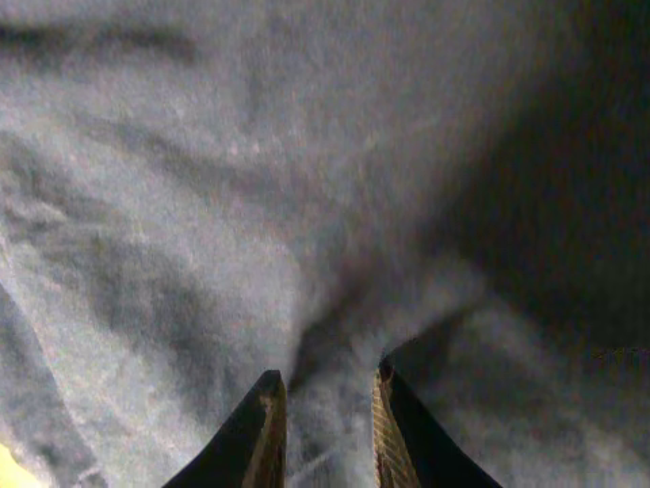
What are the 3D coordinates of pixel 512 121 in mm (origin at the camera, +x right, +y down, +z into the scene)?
(31, -21, 73)

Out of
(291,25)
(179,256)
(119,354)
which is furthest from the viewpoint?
(119,354)

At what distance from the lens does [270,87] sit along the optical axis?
92 millimetres

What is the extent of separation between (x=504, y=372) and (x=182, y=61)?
0.098m

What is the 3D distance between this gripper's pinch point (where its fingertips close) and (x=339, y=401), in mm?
20

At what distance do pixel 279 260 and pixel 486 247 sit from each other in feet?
0.154

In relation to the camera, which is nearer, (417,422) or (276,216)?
(417,422)

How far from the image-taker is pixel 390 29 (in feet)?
0.251

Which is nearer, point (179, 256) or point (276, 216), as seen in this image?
point (276, 216)

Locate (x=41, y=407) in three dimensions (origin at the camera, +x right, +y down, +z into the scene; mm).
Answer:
(-135, 78, 208)

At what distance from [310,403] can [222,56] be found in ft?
0.288

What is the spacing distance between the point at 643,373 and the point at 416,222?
0.048 m

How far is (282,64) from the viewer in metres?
0.089

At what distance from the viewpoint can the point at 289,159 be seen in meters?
0.097

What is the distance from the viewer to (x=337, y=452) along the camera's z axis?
0.119 meters

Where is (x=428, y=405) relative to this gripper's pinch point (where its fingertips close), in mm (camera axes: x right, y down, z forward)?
(24, 2, 5)

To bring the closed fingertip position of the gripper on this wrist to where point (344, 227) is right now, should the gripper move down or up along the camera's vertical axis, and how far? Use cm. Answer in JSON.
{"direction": "up", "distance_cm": 3.8}

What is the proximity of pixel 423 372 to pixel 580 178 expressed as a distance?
51mm

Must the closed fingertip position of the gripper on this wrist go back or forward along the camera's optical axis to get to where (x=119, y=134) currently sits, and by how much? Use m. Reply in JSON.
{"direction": "forward", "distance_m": 0.022}

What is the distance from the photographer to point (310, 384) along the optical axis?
0.377 feet

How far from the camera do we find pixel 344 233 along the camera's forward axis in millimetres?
95

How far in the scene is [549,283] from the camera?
0.080 meters

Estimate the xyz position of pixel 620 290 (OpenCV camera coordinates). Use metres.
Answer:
(0.051, 0.008, 0.075)

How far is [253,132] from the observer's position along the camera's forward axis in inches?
3.89

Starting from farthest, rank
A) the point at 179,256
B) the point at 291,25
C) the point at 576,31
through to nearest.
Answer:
the point at 179,256, the point at 291,25, the point at 576,31

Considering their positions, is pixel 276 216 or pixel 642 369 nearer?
pixel 642 369
